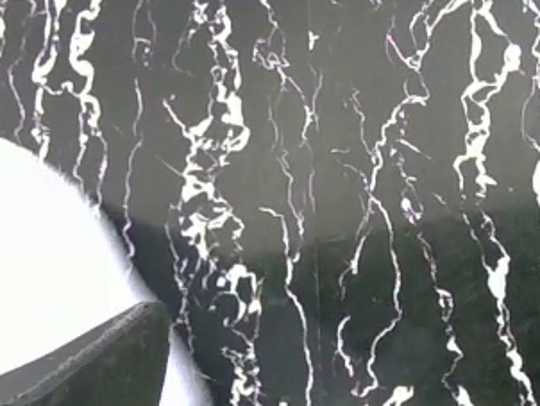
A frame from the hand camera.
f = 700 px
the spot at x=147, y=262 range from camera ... 22.0 inches
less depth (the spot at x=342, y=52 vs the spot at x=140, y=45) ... the spot at x=342, y=52
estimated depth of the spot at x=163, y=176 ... 22.8 inches
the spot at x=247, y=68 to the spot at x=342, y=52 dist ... 3.2 inches
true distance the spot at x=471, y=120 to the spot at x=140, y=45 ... 11.9 inches
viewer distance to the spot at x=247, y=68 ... 22.8 inches
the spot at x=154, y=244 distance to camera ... 22.1 inches
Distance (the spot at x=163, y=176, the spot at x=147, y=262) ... 2.8 inches
